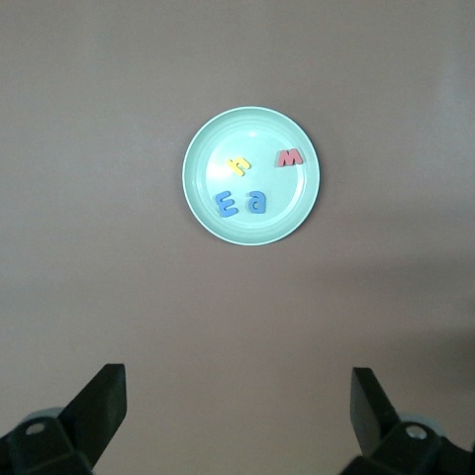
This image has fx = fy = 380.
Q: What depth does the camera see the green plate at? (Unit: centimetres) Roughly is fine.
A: 58
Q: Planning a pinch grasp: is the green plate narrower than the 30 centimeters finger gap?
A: Yes.
